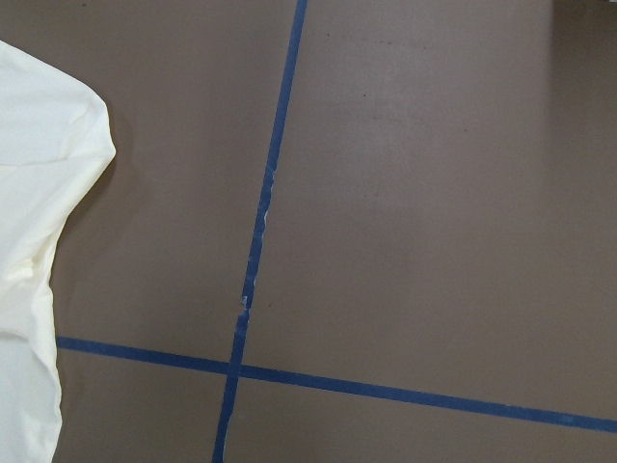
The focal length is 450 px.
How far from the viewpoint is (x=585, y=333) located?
380mm

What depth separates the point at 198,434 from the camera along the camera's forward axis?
1.204ft

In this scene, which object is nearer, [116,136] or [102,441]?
[102,441]

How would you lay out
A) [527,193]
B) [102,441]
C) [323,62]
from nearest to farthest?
[102,441] → [527,193] → [323,62]

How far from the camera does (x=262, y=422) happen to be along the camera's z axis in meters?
0.368

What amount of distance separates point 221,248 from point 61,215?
137mm

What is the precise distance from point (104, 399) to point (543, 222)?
1.342 ft

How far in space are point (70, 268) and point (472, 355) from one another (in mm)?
358

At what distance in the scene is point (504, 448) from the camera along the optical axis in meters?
0.364

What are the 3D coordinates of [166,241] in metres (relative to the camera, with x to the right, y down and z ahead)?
(-0.128, 0.010, 0.399)

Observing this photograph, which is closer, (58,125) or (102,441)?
(102,441)

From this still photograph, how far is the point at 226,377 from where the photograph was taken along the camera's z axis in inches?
14.78

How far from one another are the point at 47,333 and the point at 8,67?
0.263 metres

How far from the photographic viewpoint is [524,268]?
0.390m

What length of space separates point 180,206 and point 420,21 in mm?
292

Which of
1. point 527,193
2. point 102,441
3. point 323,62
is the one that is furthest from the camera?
point 323,62

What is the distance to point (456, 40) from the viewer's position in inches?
17.01

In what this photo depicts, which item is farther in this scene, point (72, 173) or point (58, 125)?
point (58, 125)

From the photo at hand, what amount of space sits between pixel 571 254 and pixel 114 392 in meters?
0.411

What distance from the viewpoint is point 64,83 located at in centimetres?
42.6

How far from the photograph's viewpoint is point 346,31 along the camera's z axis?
435 millimetres

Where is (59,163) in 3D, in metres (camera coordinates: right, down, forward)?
(-0.227, -0.060, 0.404)

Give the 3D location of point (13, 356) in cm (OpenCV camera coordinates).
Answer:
(-25.1, 10.7, 37.5)
